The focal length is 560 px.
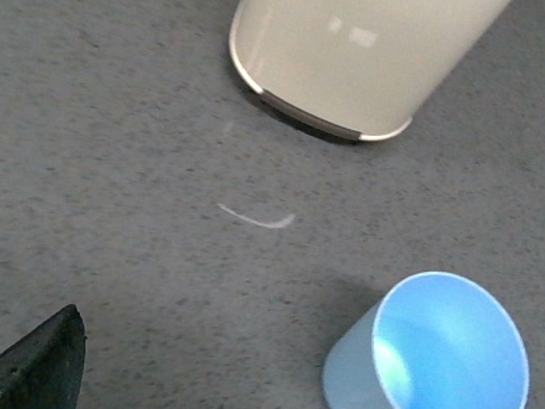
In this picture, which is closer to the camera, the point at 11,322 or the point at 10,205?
the point at 11,322

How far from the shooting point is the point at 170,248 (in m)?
0.307

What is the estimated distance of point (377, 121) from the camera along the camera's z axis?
1.147 ft

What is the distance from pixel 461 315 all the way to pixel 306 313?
3.35 inches

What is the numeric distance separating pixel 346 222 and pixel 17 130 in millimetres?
201

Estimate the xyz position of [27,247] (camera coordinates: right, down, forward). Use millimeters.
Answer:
(-125, 22, 282)

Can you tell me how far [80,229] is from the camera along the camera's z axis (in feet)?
0.970

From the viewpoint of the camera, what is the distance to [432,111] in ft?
1.392

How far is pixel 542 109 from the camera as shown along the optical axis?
468 mm

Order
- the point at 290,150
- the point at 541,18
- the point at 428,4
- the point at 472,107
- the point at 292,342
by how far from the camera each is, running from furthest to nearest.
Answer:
the point at 541,18
the point at 472,107
the point at 290,150
the point at 292,342
the point at 428,4

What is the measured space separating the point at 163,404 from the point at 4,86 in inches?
7.94

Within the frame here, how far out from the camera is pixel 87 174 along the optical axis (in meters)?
0.311

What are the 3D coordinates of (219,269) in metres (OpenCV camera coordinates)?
(-0.030, 0.036, 0.311)

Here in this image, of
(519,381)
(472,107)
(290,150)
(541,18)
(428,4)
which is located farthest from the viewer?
(541,18)

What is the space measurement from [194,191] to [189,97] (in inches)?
2.67

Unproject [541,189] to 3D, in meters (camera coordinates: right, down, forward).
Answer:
(0.201, -0.011, 0.422)

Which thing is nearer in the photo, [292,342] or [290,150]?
[292,342]

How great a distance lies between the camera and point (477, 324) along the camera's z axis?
269mm

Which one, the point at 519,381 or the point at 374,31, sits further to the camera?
the point at 374,31

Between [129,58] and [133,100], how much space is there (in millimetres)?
33

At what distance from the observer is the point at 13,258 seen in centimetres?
27.8

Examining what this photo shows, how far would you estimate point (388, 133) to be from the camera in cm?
36.8

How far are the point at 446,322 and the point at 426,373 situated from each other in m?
0.036
